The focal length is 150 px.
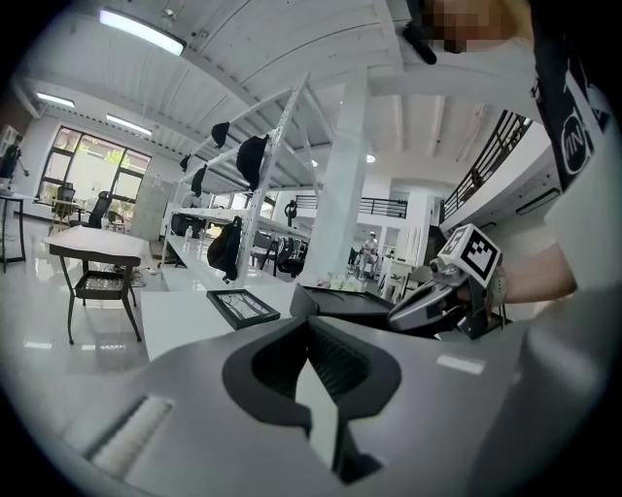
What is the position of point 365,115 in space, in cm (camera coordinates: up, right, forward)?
(105.8, 46.9, 89.4)

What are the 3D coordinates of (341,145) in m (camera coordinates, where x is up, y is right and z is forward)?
(0.732, 0.246, 0.919)

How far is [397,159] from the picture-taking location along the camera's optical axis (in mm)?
5363

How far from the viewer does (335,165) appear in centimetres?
92.2

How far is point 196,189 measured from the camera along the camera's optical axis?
0.965 m

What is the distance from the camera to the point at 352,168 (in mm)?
859

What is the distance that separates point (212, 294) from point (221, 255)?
274 mm

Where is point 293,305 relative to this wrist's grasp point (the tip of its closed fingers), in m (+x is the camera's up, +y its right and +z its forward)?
(-0.095, -0.042, 0.241)

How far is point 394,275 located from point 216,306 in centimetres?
280.8

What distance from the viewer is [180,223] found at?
1.843 metres

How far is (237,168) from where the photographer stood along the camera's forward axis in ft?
1.841

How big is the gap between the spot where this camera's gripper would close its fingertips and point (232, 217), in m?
0.679

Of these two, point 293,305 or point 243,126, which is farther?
point 243,126

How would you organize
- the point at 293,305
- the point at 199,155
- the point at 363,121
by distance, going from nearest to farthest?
1. the point at 293,305
2. the point at 363,121
3. the point at 199,155

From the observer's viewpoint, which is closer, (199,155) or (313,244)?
(313,244)

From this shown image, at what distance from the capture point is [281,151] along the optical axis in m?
0.767

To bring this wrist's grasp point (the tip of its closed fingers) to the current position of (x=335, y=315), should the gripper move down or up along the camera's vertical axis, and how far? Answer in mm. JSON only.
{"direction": "down", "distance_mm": 81}

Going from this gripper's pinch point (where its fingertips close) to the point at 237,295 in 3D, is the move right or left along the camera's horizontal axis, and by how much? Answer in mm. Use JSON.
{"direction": "left", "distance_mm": 192}

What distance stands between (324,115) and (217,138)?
0.870 m

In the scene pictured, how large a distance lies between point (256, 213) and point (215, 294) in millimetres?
367

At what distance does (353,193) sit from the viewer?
2.844 ft

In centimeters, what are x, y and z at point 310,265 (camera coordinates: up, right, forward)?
(-12.2, 1.9, 92.4)

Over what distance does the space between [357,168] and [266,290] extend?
89.6cm

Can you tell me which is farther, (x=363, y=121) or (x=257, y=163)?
(x=363, y=121)

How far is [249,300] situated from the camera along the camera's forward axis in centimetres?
34.9

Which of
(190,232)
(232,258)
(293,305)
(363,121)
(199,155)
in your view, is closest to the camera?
(293,305)

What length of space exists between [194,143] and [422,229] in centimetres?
516.3
